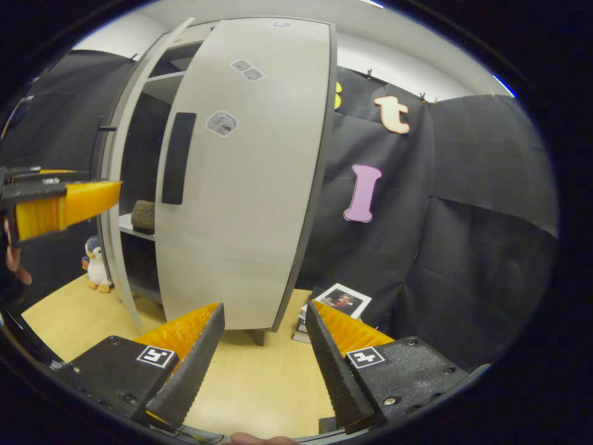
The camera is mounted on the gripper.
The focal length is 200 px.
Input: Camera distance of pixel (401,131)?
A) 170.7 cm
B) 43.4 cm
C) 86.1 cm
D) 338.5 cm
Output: C
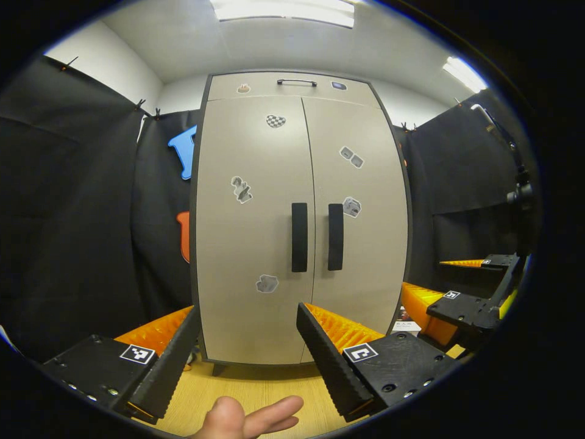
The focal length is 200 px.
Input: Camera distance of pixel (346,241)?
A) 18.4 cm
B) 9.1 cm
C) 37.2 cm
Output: C
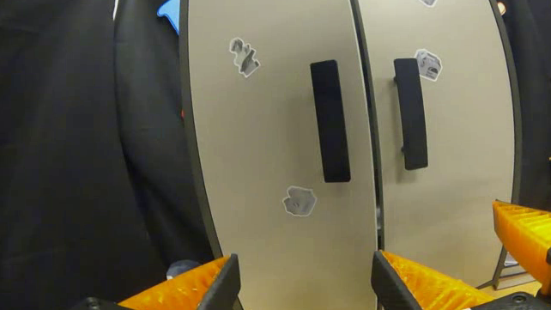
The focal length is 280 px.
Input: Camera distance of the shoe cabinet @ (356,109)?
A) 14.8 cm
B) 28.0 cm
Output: B
